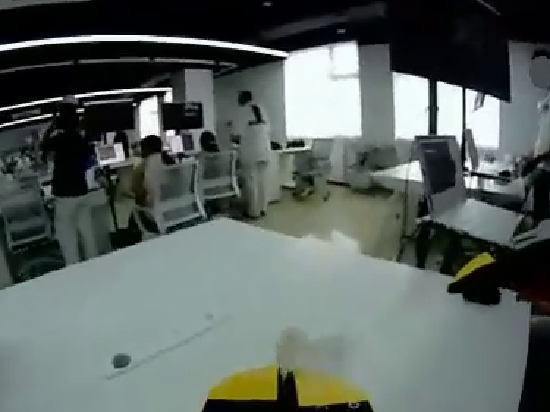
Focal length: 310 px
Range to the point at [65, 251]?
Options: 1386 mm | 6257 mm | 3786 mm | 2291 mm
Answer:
2291 mm
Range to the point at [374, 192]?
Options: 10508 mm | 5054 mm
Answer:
5054 mm
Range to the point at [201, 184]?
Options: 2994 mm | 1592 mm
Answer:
2994 mm
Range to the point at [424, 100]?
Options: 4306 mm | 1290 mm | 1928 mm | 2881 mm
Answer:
4306 mm
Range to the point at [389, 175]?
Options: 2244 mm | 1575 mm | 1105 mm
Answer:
2244 mm
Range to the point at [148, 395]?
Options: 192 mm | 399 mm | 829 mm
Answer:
399 mm
